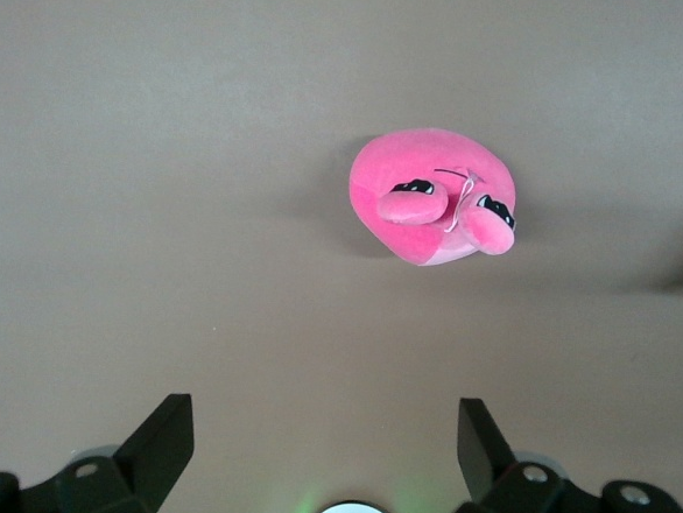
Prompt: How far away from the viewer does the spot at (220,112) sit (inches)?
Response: approximately 22.3 in

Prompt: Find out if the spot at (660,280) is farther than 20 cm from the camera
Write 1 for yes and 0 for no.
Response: 1

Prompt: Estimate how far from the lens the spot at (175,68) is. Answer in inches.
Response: approximately 22.0 in

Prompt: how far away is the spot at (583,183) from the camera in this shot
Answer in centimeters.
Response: approximately 55.4 cm

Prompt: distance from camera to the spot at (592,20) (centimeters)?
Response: approximately 51.1 cm

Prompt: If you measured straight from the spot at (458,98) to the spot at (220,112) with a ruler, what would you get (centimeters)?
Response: approximately 29.4 cm

